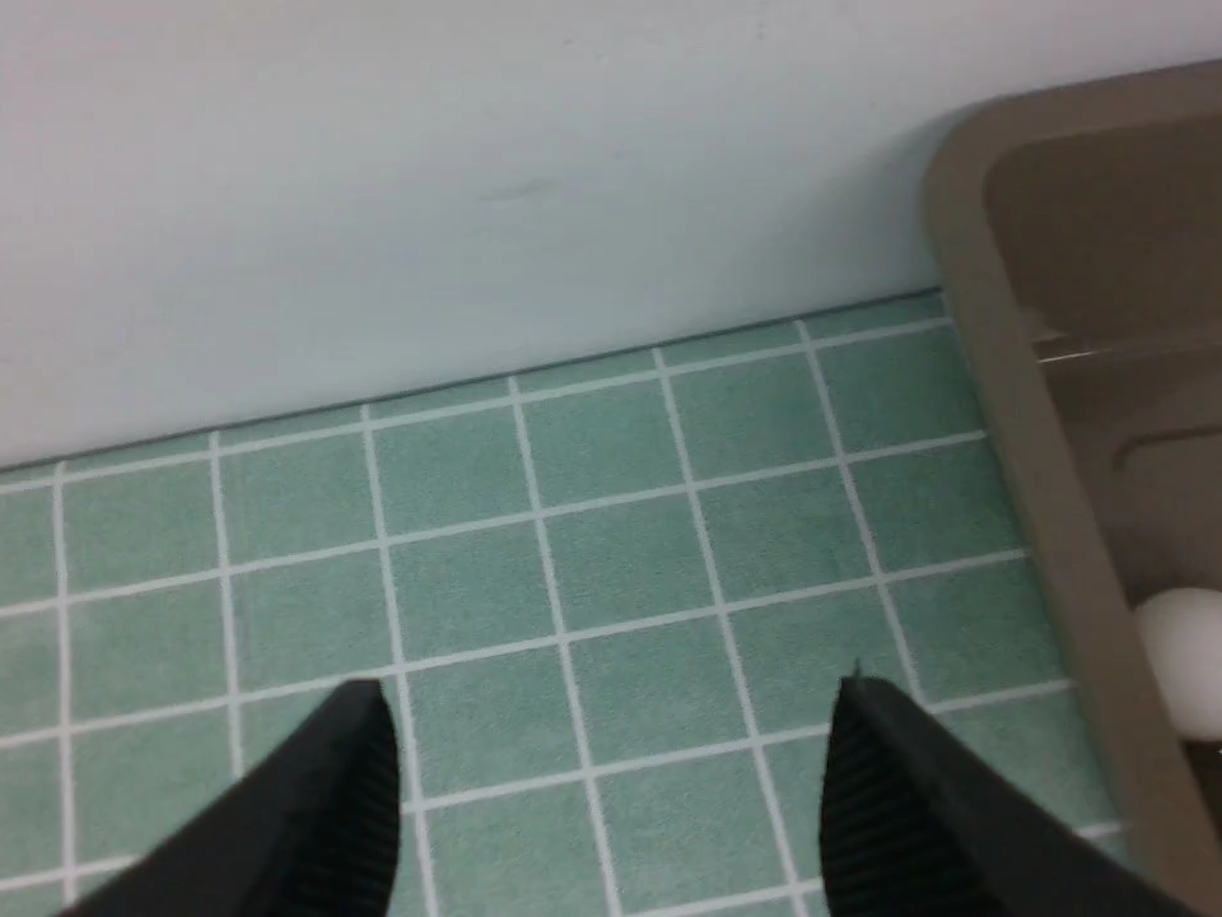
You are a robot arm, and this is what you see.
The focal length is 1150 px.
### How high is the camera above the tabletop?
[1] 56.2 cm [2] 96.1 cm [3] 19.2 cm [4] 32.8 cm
4

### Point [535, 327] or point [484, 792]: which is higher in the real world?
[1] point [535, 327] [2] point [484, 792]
1

